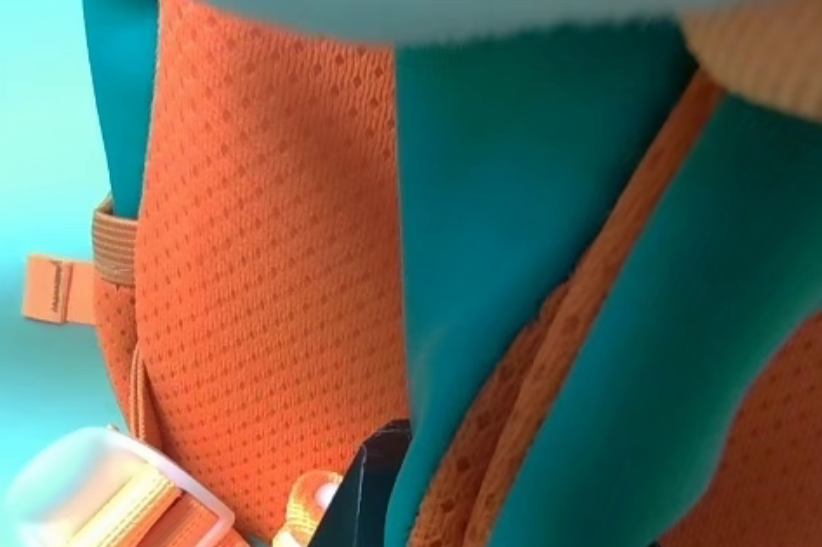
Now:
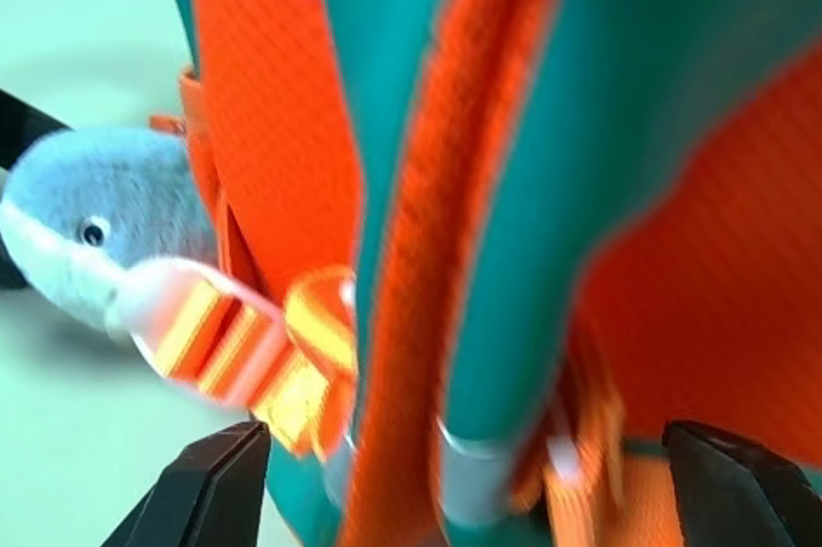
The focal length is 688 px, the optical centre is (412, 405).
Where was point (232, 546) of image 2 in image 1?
on the gripper
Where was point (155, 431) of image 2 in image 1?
out of view
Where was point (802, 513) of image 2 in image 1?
on the gripper
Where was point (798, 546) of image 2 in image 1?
on the gripper
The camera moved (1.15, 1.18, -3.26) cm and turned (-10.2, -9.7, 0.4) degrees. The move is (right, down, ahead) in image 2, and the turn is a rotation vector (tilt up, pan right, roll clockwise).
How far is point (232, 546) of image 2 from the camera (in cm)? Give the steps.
Same point in image 1: it moves with the camera, so can't triangulate
Estimated depth ≈ 10.1 cm
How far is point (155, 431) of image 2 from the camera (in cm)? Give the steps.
Same point in image 1: out of view, so can't triangulate
Estimated depth ≈ 24.5 cm
